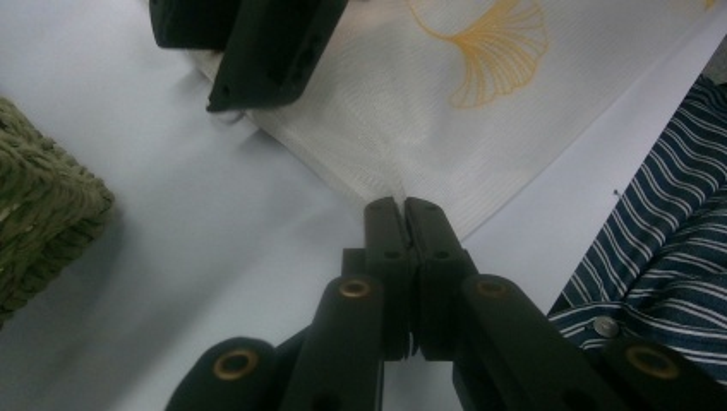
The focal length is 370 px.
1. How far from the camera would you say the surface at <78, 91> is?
Estimated at 11 cm.
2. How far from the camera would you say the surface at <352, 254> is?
Estimated at 8 cm.
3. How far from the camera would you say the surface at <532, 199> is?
Estimated at 13 cm.
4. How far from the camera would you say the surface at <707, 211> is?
Estimated at 20 cm.
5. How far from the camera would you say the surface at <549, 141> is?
Estimated at 13 cm.
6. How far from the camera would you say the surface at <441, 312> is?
Estimated at 7 cm.
